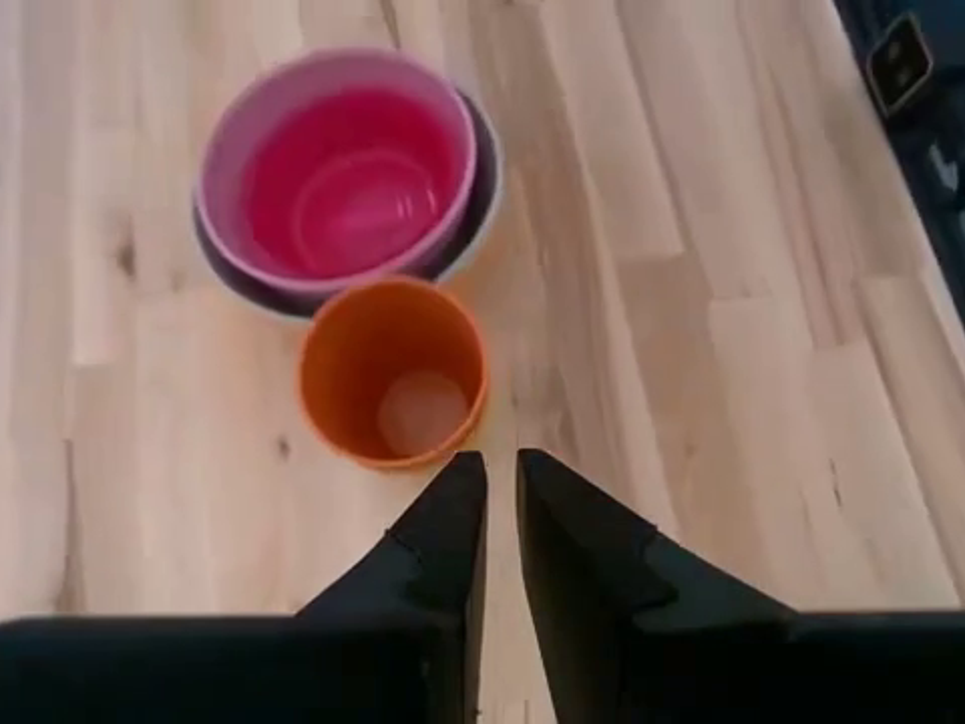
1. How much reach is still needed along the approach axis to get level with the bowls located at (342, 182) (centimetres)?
32.3 cm
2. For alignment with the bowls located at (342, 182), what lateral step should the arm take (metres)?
Left 0.074 m
